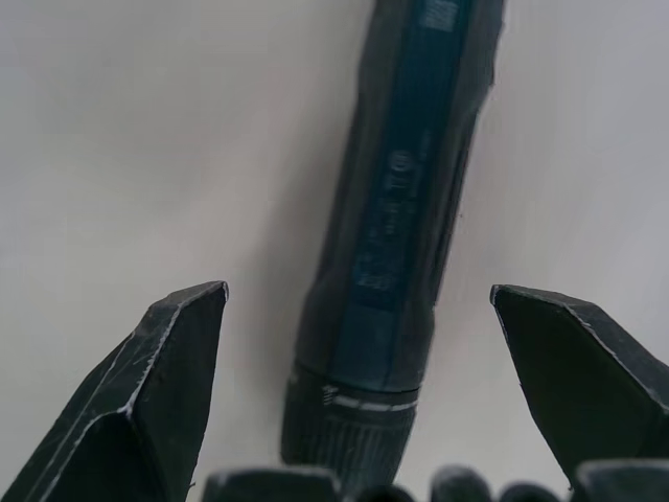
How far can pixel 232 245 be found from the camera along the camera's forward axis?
117 millimetres

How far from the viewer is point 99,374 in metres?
0.062

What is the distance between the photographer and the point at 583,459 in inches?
2.69

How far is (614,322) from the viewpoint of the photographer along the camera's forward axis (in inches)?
2.80

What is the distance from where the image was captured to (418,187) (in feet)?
0.312

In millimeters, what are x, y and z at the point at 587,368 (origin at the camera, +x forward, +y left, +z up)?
(69, -43, -20)

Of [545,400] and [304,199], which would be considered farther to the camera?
[304,199]

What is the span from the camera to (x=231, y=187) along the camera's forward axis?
0.381ft

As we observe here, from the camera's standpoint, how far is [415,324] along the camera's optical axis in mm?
95

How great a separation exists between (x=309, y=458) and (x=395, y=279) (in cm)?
4.6

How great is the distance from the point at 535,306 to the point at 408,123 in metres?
0.048

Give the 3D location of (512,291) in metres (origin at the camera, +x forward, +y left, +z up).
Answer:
(0.096, -0.042, -0.010)

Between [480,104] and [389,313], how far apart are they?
5.8 centimetres

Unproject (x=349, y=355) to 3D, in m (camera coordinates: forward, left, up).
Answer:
(0.093, -0.003, -0.024)

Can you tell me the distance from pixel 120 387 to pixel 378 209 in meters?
0.061

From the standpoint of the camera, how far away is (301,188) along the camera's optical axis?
0.121 meters

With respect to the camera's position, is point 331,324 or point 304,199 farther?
point 304,199

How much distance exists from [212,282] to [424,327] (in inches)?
2.03

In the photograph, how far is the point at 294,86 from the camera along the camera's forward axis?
11.6 cm

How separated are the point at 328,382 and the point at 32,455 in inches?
2.17

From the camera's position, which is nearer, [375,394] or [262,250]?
[375,394]
